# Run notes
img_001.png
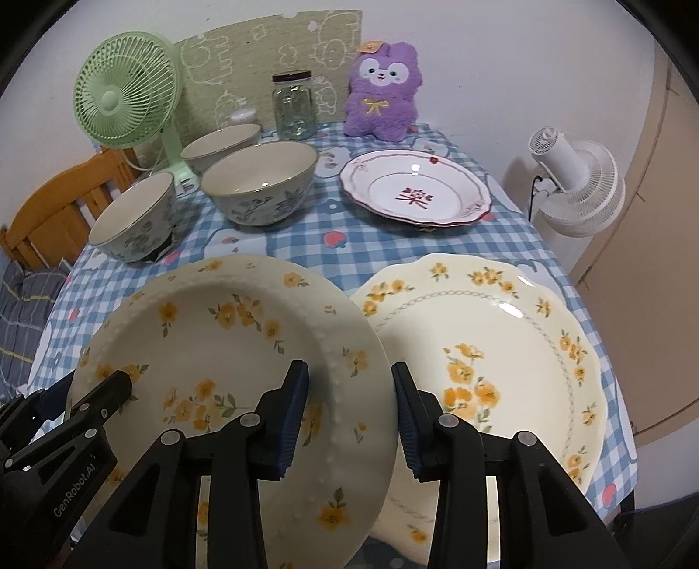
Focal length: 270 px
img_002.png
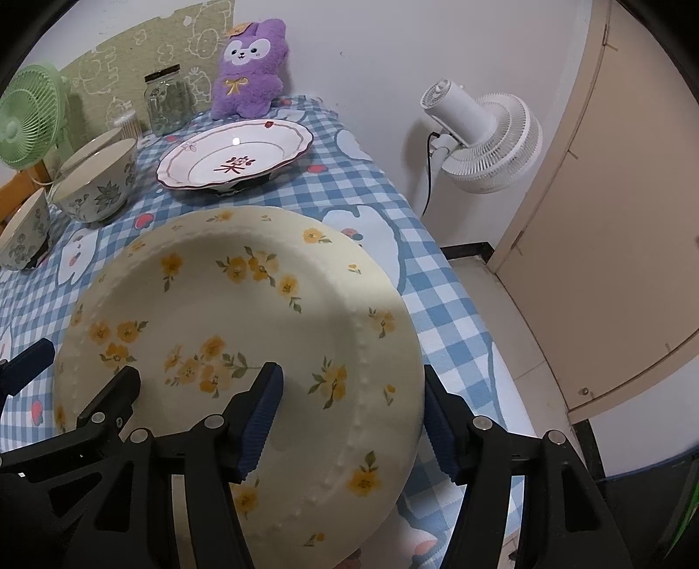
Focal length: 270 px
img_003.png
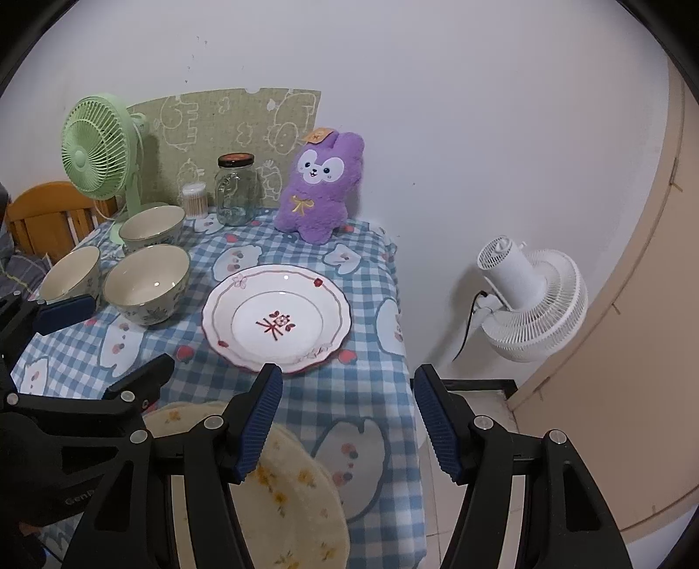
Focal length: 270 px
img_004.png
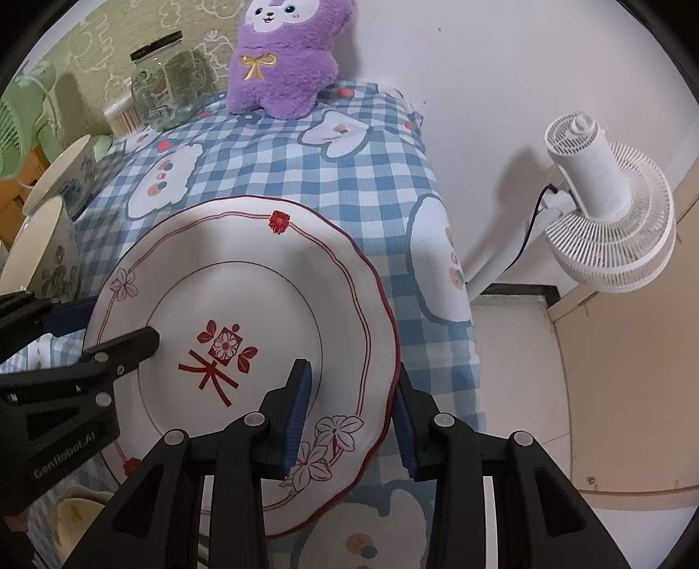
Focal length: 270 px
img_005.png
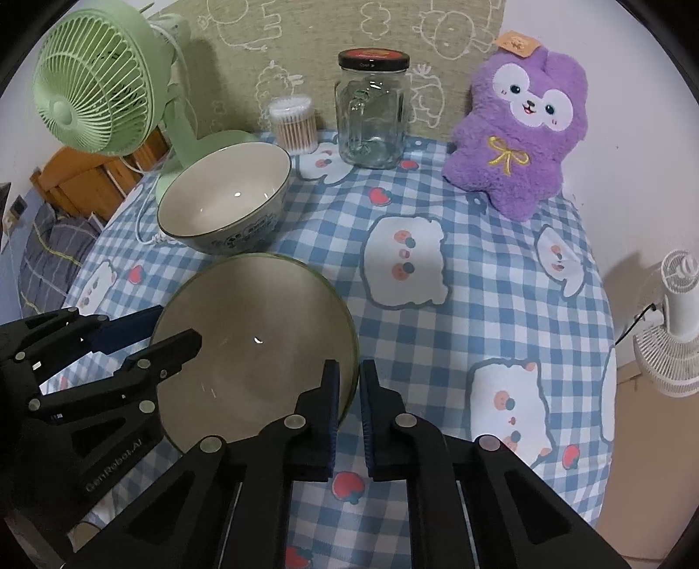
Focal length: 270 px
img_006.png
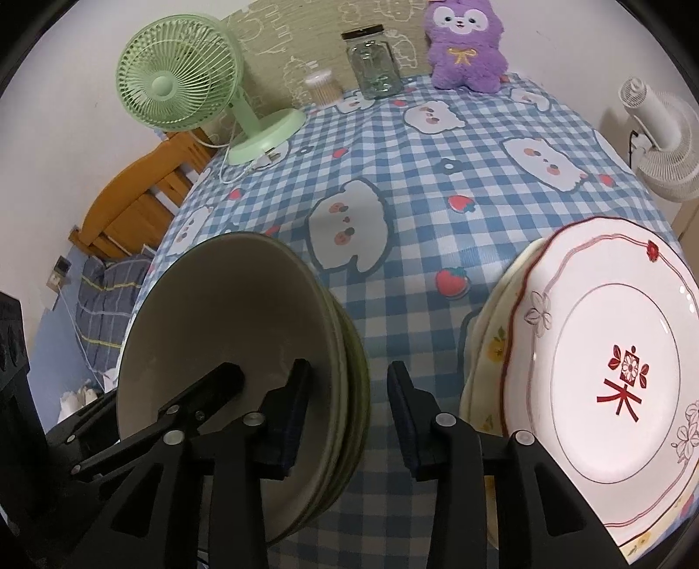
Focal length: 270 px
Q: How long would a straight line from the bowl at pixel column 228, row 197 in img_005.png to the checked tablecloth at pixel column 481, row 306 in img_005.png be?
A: The direct distance between the bowl at pixel column 228, row 197 in img_005.png and the checked tablecloth at pixel column 481, row 306 in img_005.png works out to 259 mm.
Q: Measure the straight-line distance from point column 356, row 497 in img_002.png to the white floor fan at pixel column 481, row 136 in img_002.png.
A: Between point column 356, row 497 in img_002.png and the white floor fan at pixel column 481, row 136 in img_002.png, the distance is 631 mm.
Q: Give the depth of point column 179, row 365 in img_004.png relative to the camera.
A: As far as I can tell, point column 179, row 365 in img_004.png is 128 mm from the camera.
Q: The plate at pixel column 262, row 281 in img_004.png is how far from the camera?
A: The plate at pixel column 262, row 281 in img_004.png appears at a camera distance of 144 mm.
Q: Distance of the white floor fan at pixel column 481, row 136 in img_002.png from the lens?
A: The z-distance from the camera to the white floor fan at pixel column 481, row 136 in img_002.png is 449 mm.
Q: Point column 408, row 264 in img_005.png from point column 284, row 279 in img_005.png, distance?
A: The distance separating point column 408, row 264 in img_005.png and point column 284, row 279 in img_005.png is roughly 118 mm.
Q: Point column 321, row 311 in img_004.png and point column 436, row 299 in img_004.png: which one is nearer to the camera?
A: Of point column 321, row 311 in img_004.png and point column 436, row 299 in img_004.png, the shallower in depth is point column 321, row 311 in img_004.png.
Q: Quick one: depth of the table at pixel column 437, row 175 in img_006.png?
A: Seen from the camera, the table at pixel column 437, row 175 in img_006.png lies at a depth of 233 mm.
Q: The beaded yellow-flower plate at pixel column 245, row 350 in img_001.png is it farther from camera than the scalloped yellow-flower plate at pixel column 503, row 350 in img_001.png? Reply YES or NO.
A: NO.
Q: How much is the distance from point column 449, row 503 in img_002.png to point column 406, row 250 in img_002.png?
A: Between point column 449, row 503 in img_002.png and point column 406, row 250 in img_002.png, the distance is 177 mm.
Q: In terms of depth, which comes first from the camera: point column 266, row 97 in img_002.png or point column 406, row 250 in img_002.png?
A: Between point column 406, row 250 in img_002.png and point column 266, row 97 in img_002.png, the nearer to the camera turns out to be point column 406, row 250 in img_002.png.
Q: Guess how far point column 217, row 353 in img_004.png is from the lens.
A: The camera is separated from point column 217, row 353 in img_004.png by 131 mm.
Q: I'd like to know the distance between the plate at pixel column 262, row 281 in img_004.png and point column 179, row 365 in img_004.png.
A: Going straight from the plate at pixel column 262, row 281 in img_004.png to point column 179, row 365 in img_004.png covers 69 mm.
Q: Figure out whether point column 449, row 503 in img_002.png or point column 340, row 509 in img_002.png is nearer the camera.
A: Out of point column 340, row 509 in img_002.png and point column 449, row 503 in img_002.png, closest to the camera is point column 340, row 509 in img_002.png.
